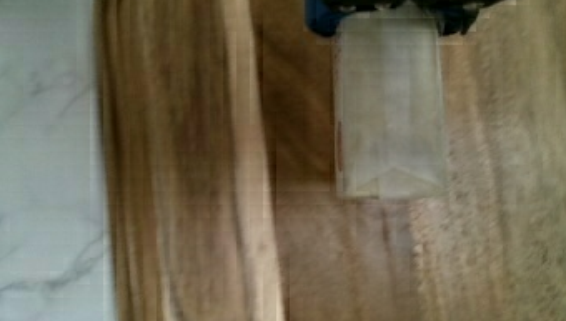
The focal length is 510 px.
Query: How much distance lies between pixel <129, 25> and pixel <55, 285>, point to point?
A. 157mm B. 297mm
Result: A
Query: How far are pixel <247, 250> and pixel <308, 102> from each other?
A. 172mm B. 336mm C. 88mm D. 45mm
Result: C
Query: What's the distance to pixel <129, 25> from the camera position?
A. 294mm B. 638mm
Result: A
